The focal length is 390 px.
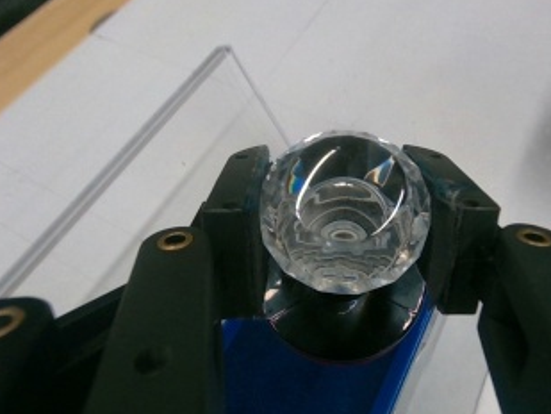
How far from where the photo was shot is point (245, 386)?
0.166 metres

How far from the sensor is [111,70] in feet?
0.960

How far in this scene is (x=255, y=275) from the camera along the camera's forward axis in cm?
8.7

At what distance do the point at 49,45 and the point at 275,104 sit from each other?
210mm

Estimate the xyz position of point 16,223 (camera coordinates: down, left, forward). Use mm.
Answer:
(10, 150, 240)

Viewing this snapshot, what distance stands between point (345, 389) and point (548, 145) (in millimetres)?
185

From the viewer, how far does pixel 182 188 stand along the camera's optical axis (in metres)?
0.236

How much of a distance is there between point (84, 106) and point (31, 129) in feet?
0.121

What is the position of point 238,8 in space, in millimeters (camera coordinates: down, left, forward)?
(-159, 29, 310)

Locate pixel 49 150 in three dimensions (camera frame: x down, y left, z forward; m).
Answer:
(-0.036, 0.145, 0.263)

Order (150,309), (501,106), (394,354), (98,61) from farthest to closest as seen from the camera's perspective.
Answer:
1. (98,61)
2. (501,106)
3. (394,354)
4. (150,309)

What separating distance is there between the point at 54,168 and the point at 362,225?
0.752ft

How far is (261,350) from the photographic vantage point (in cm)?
17.2

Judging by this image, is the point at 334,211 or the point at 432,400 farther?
the point at 432,400

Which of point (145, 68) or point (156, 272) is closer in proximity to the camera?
point (156, 272)

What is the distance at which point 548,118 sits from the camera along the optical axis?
0.224 m

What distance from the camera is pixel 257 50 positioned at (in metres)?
0.284

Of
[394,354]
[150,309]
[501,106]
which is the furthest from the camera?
[501,106]

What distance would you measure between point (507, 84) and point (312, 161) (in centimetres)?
21.2

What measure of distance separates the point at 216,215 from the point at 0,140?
0.851 ft

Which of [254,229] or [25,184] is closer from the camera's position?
[254,229]

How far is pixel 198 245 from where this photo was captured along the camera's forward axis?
0.077m

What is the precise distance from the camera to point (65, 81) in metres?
0.293
